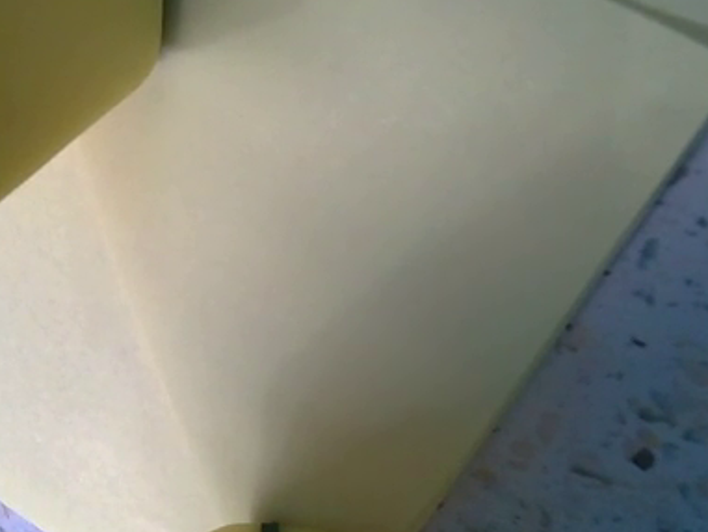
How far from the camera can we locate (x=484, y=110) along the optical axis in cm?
6.7

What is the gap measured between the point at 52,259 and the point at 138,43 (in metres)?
0.04

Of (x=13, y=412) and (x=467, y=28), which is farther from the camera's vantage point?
(x=13, y=412)

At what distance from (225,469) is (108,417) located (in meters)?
0.02

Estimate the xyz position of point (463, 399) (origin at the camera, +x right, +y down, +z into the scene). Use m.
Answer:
(0.011, 0.014, 0.076)

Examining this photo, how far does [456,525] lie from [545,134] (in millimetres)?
43

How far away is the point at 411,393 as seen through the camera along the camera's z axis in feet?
0.26

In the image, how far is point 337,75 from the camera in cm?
7.1

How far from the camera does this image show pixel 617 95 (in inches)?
2.49

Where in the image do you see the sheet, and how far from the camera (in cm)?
(409,211), 7.2 cm

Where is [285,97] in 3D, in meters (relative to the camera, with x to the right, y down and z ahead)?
(-0.007, -0.017, 0.073)

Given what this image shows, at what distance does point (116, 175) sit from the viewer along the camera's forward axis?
0.274 ft

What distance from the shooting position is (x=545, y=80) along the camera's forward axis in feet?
0.21

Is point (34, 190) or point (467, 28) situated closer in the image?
point (467, 28)

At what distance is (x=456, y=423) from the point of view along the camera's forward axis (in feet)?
0.25

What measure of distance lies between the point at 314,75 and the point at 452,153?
15 mm

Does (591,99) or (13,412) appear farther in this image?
(13,412)

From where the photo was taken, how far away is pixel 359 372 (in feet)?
0.26
